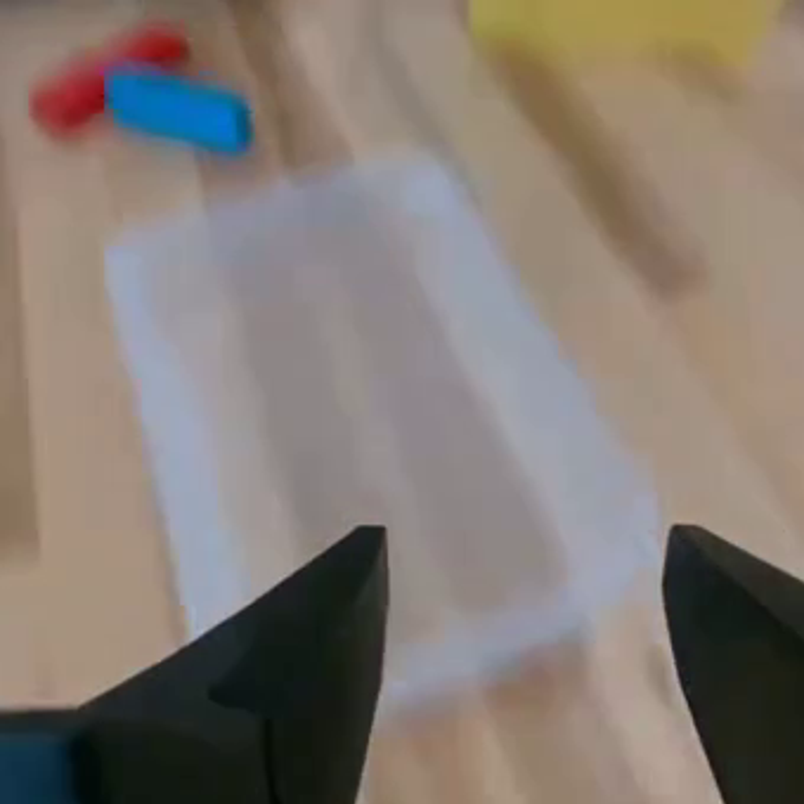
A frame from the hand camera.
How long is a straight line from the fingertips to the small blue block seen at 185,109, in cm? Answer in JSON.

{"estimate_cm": 37.8}

